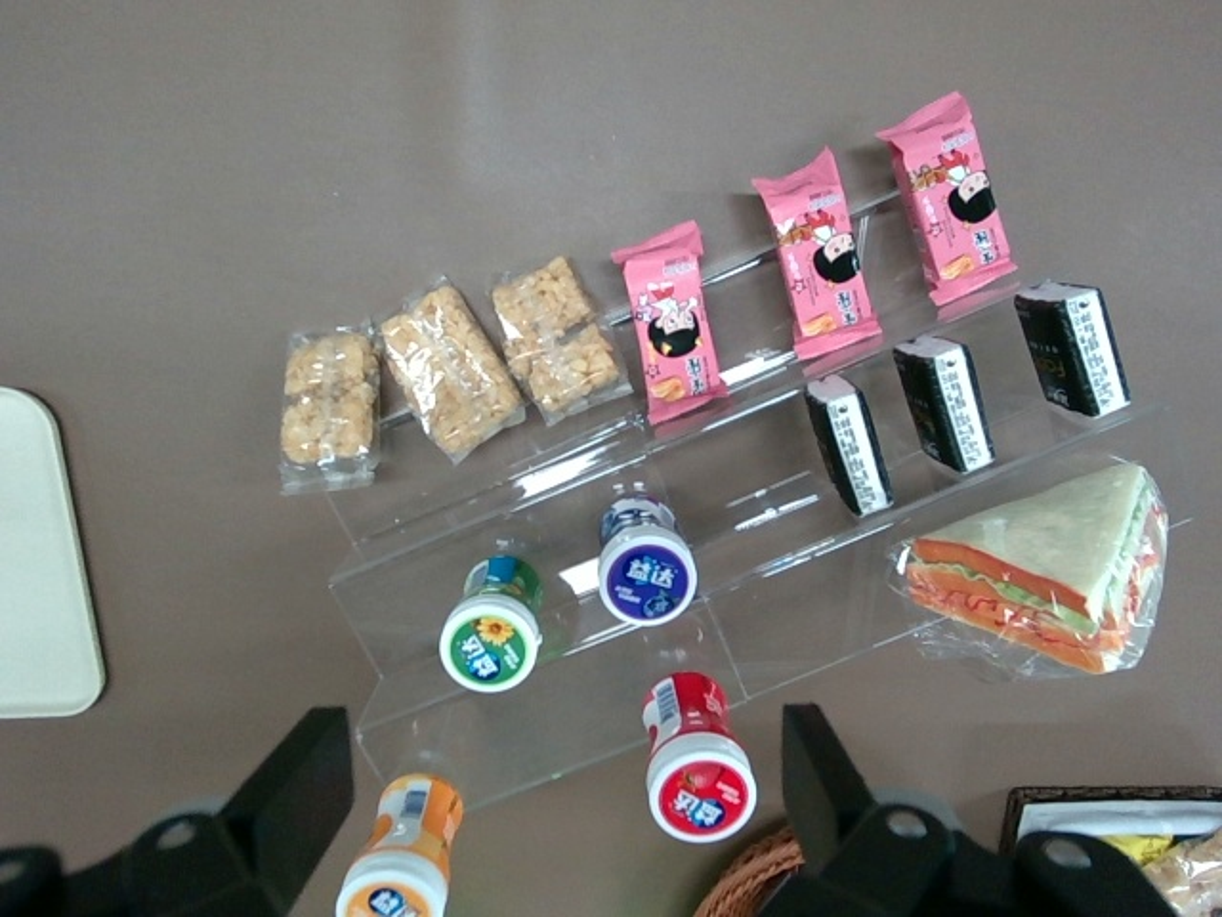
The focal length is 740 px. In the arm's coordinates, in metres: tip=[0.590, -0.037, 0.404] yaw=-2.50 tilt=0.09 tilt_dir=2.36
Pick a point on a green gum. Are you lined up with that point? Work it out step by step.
Green gum: at (493, 637)
Spot straight below the gripper: (601, 413)
Offset right in the image ≈ -0.059 m
Offset up in the image ≈ -0.098 m
Image right, in the arm's axes = (cos(yaw), sin(yaw)) = (cos(-2.50), sin(-2.50)) = (-0.801, -0.598)
Image up, in the arm's axes = (-sin(yaw), cos(yaw)) = (0.598, -0.801)
Move = offset right · image right + offset up · image up = -0.059 · (-0.801, -0.598) + (-0.098) · (0.598, -0.801) = (-0.011, 0.114) m
Goal = tip + move = (0.590, -0.037) + (-0.011, 0.114) = (0.579, 0.077) m
Distance to move = √((-0.011)² + 0.114²) = 0.115 m
Lined up (within 0.02 m)? 0.115 ≥ 0.02, so no
